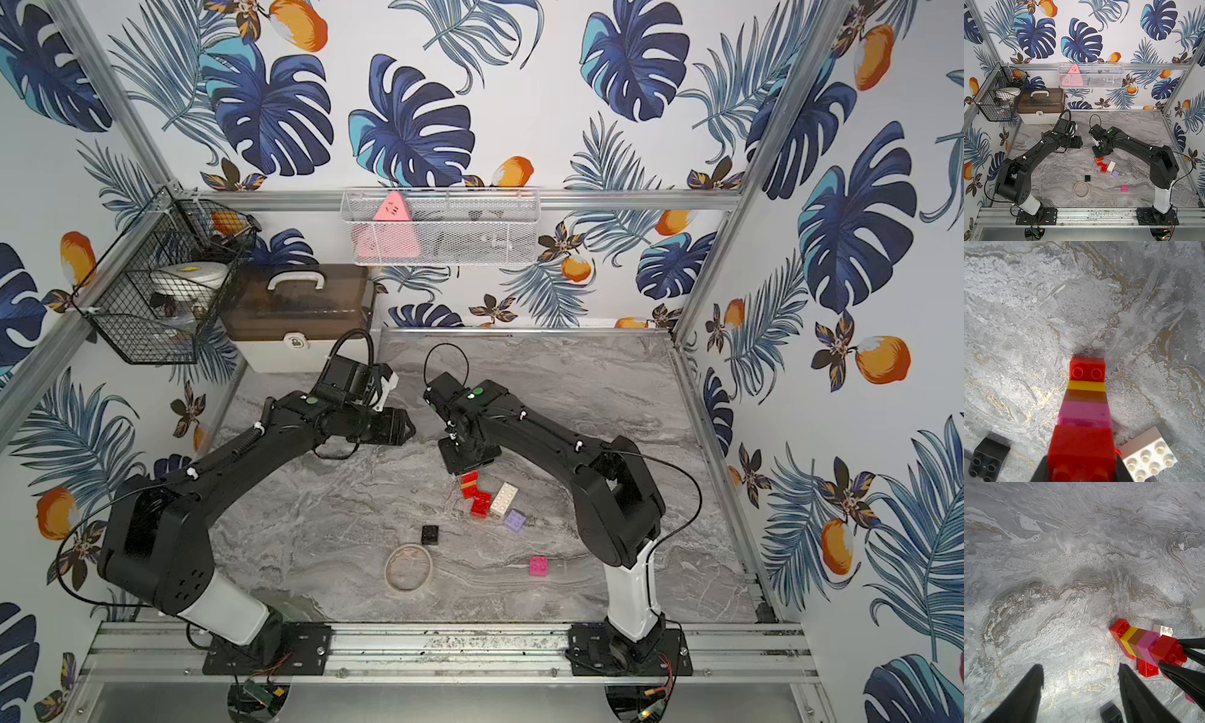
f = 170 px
How much distance lies between the white brick at pixel (1148, 459) and the black brick at pixel (988, 458), point to point? No need to be exact. Tell me briefly.
Just about 16 centimetres.
distance camera the white brick at pixel (1148, 459)
No need to be exact. Tell me briefly.
It's roughly 17 centimetres from the lens.
The spot at (1121, 358) is how far from the camera? No need to be exact. Tell me briefly.
16 centimetres or so.
Distance of the black brick at pixel (988, 458) from the lens? No need to be exact. Tell me briefly.
Close to 17 centimetres.
